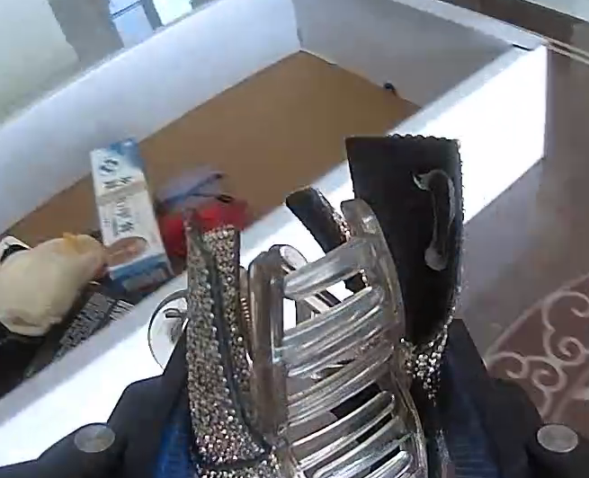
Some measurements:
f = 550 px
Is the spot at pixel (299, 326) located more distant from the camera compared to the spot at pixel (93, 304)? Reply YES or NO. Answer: NO
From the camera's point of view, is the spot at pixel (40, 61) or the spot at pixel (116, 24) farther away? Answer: the spot at pixel (116, 24)
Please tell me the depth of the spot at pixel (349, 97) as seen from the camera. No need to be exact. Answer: 49 cm
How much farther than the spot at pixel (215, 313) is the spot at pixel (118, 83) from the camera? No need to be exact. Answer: 38 cm
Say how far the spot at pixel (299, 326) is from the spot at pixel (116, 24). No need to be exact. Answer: 255 cm
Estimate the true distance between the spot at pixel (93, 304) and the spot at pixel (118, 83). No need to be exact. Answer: 23 cm
